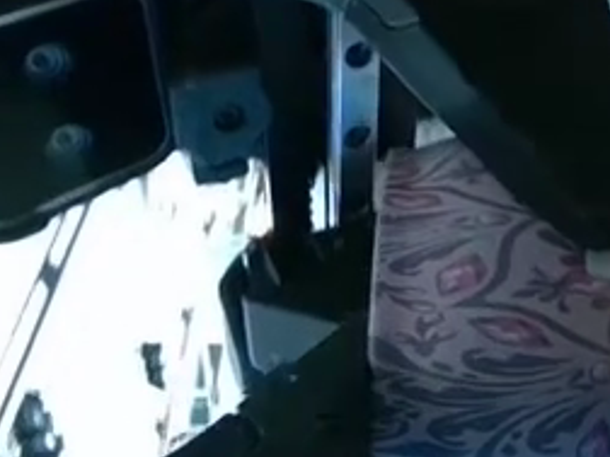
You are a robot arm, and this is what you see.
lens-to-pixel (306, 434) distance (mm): 70
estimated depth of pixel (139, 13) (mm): 154
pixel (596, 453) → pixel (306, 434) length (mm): 34
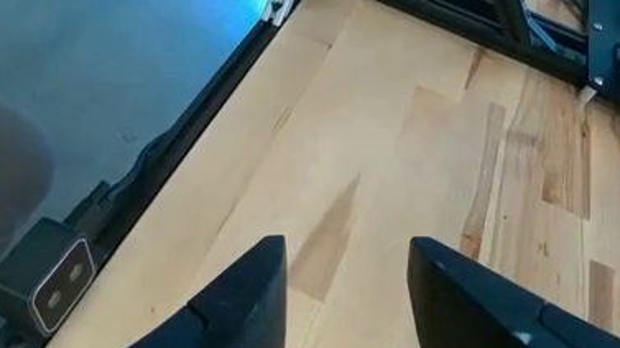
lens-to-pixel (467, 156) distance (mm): 462
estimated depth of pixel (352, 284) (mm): 361
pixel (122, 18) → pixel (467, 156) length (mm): 1507
